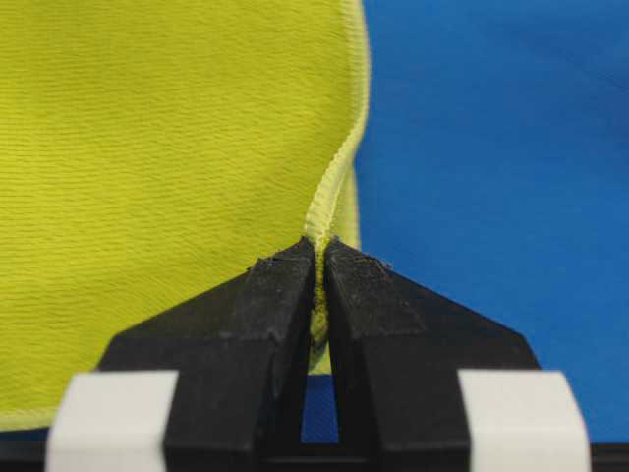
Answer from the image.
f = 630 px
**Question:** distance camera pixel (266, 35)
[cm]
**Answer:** It's roughly 19.4 cm from the lens.

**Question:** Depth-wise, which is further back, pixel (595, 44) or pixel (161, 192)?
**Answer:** My answer is pixel (595, 44).

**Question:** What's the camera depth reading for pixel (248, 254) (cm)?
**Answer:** 18.2 cm or so.

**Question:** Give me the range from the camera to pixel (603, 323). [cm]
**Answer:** 20.0 cm, roughly.

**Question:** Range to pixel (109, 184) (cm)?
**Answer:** Roughly 17.9 cm.

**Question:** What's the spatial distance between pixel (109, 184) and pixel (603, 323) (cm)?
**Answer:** About 15.9 cm, straight-line.

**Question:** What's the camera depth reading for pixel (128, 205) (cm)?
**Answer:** Its depth is about 17.8 cm.

